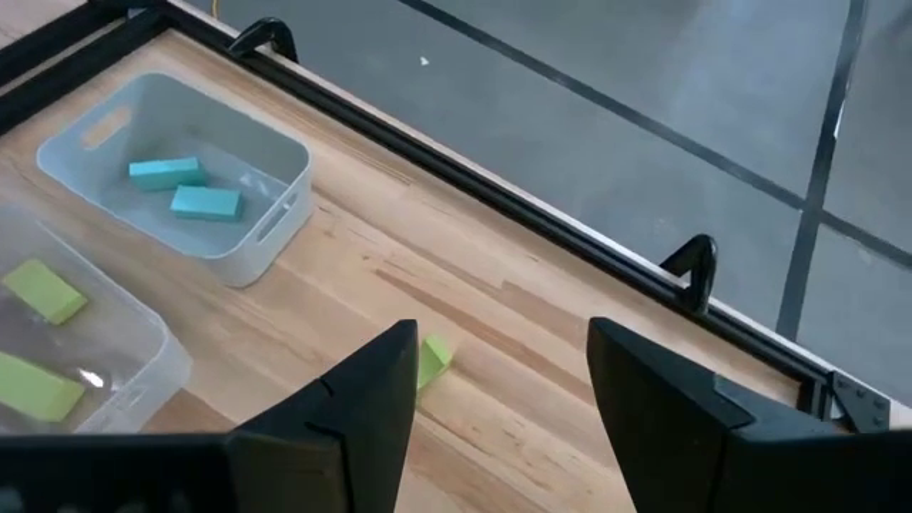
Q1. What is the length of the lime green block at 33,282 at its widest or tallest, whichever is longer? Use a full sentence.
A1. Measured along its longest side, the lime green block at 33,282 is about 6.2 centimeters.

